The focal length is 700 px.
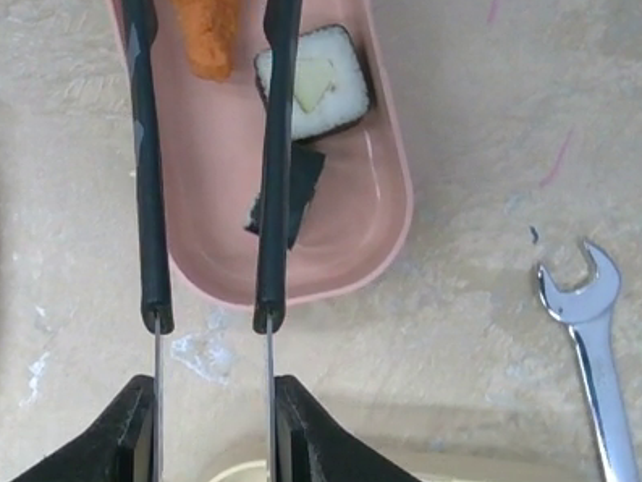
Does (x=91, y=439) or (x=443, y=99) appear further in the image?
(x=443, y=99)

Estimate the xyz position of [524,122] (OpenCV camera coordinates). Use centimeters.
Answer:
(8.8, -5.2, 32.6)

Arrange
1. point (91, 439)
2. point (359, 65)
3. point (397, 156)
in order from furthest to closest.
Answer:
point (359, 65), point (397, 156), point (91, 439)

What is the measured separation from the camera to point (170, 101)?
0.313 metres

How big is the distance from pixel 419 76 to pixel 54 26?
6.62 inches

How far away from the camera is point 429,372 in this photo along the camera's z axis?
327 mm

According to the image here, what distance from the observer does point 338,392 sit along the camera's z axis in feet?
1.067

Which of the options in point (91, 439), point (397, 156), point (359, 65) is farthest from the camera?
point (359, 65)

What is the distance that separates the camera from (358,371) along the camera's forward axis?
32.5cm

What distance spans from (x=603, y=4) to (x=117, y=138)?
221mm

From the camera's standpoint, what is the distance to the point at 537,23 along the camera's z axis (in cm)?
32.5

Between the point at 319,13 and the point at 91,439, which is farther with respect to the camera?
the point at 319,13

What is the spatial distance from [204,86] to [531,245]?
0.531ft

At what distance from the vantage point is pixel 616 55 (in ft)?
1.072

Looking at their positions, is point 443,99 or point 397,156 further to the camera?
point 443,99

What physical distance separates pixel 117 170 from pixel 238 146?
58 millimetres

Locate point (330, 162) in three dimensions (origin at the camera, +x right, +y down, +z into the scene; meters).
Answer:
(0.003, -0.034, 0.318)

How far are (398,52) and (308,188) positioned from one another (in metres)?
0.086

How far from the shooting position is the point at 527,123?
1.069 ft

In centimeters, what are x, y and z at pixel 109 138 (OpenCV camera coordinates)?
(-9.8, -4.8, 31.8)

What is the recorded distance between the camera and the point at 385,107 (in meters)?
0.287

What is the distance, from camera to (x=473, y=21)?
324 millimetres

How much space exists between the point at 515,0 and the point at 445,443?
19.9cm
